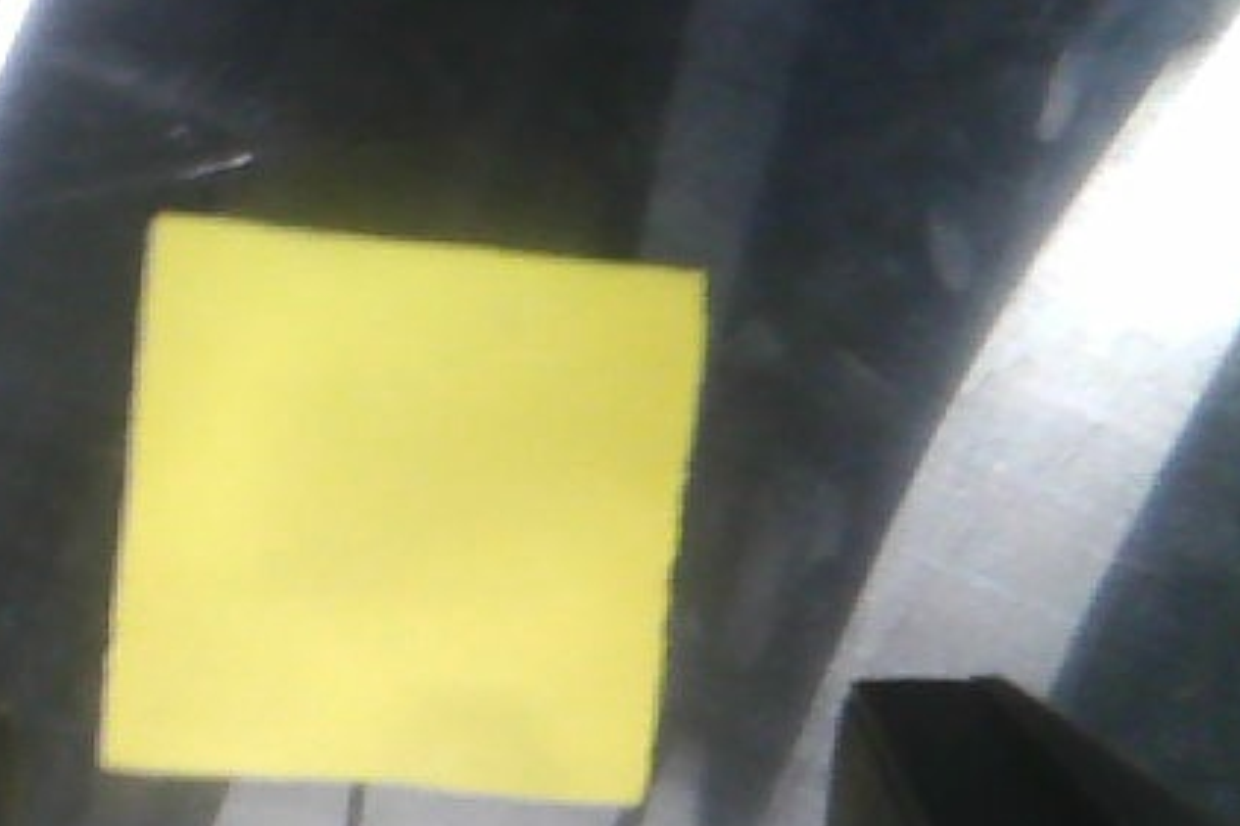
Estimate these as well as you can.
Question: Is the yellow foam block at (x=401, y=512) small enough across to fit a 1 inch opening?
Answer: No.

Question: Estimate the distance between the camera and the yellow foam block at (x=401, y=512). Use inches. Reply in plain English.
Answer: Maybe 6.1 inches.

